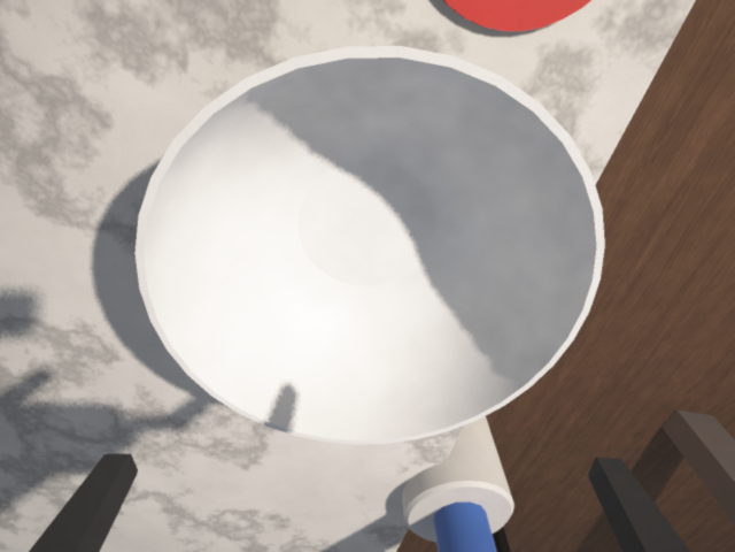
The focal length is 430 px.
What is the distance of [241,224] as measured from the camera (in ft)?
0.689

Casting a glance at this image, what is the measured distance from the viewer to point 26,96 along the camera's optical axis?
0.193m

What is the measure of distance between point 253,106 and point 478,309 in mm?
149

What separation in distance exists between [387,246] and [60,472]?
31.7 centimetres

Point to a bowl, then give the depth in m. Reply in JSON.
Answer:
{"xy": [370, 245], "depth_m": 0.235}

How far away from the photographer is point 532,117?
5.61 inches

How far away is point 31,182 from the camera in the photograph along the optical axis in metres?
0.214

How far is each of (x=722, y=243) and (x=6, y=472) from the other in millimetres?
1427

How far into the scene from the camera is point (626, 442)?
1.523 metres

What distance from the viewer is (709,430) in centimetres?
138.4

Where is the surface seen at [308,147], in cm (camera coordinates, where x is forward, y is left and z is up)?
(20.0, 2.7, 5.9)

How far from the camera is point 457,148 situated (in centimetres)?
19.6

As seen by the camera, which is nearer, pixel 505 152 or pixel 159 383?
pixel 505 152

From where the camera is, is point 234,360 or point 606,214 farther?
point 606,214

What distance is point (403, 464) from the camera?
0.346 m

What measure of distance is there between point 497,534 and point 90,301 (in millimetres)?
1791

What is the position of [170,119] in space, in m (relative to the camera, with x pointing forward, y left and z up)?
(0.200, 0.091, 0.072)

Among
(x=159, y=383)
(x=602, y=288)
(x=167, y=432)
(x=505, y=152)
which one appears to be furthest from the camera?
(x=602, y=288)
